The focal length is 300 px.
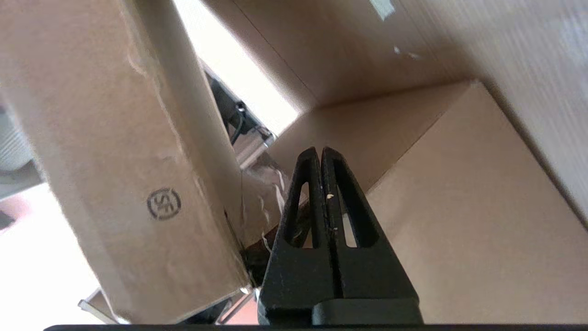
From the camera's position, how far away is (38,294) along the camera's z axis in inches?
50.05

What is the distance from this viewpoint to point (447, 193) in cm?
15.0

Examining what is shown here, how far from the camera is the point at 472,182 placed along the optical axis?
0.15m

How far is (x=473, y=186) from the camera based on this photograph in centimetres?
15.3

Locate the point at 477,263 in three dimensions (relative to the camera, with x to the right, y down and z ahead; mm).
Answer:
(95, 50, 152)

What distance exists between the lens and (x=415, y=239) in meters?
0.14

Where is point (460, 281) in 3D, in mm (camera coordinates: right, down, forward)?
(85, 58, 149)

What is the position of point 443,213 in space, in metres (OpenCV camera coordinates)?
(0.076, 0.023, 0.149)

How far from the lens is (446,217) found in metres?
0.15

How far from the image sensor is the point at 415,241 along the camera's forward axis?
144 millimetres

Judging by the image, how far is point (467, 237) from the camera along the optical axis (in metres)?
0.15

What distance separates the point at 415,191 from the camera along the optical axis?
14.4 centimetres
